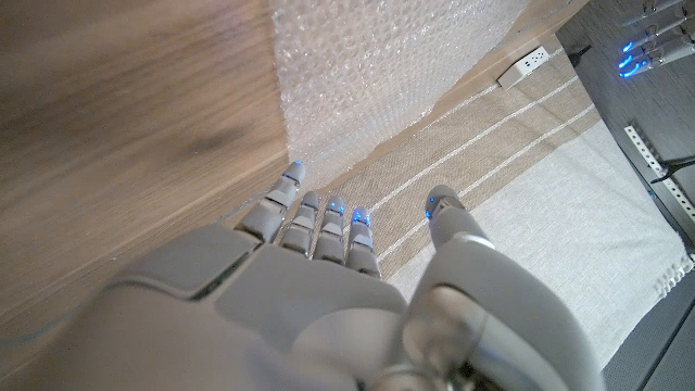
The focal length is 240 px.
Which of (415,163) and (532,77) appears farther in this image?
(532,77)

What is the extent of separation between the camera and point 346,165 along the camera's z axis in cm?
50.5

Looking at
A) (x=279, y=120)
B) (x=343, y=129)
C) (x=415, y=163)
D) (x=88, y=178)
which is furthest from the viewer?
(x=415, y=163)

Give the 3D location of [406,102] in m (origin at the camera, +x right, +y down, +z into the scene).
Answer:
(0.089, -0.152, 0.393)

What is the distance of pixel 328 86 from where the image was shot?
219mm

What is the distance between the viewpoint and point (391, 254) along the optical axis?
639 mm

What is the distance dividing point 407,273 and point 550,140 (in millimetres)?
647

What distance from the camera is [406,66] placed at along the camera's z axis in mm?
283

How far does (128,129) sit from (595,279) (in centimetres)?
108.8

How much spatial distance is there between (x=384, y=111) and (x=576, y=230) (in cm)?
78.8

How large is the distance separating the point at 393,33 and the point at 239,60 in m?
0.138

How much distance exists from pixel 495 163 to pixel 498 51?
1.108ft

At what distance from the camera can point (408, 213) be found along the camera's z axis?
66.9cm

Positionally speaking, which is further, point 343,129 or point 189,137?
point 343,129

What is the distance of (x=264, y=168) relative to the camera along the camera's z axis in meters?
0.280

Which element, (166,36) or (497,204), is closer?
(166,36)

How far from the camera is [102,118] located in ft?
0.398

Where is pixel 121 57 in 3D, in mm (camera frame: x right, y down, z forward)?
(-99, -59, 104)

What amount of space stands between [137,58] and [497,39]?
497 millimetres

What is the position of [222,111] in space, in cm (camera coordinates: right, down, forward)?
(-8.9, -5.9, 16.6)

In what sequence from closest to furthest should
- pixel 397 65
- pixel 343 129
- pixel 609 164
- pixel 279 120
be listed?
1. pixel 279 120
2. pixel 397 65
3. pixel 343 129
4. pixel 609 164

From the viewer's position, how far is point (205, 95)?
0.146m

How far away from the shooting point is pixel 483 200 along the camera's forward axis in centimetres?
71.8
